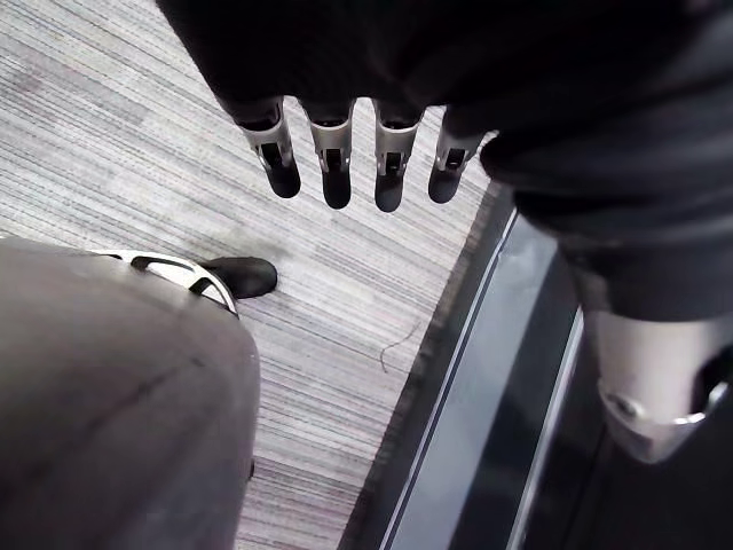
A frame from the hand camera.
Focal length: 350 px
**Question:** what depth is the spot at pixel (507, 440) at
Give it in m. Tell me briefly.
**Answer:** It's 0.563 m away.

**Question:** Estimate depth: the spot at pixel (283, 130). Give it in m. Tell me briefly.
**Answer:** Its depth is about 0.126 m.

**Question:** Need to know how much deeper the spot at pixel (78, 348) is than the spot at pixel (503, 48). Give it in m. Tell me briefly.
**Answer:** Around 0.076 m deeper.

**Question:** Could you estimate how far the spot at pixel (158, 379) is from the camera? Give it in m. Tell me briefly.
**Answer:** It's roughly 0.143 m from the lens.

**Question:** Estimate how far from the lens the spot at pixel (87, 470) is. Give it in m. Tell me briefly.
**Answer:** Approximately 0.097 m.

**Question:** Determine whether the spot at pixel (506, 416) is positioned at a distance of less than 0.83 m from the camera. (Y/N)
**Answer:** Y

